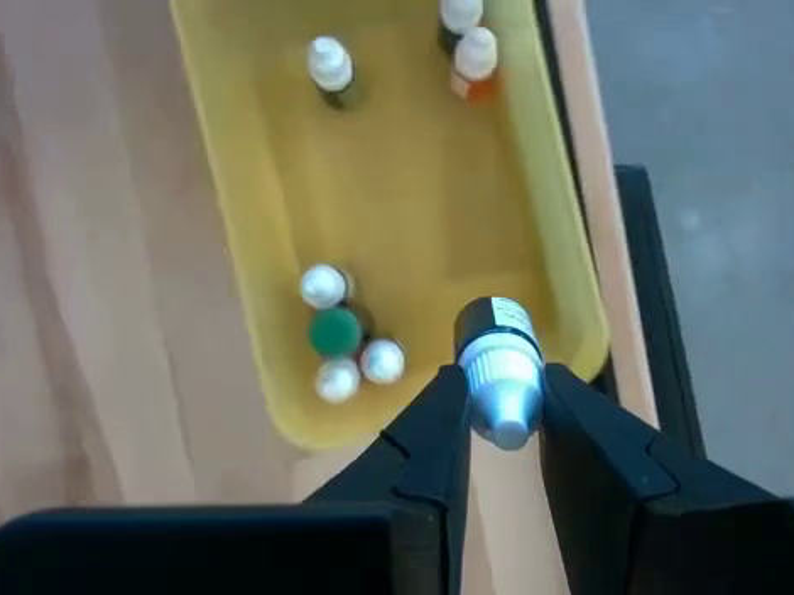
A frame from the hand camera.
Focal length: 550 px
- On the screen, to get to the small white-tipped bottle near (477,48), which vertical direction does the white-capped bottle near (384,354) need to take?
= up
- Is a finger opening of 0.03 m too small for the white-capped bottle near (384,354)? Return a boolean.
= False
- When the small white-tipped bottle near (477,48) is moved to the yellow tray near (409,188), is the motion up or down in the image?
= down
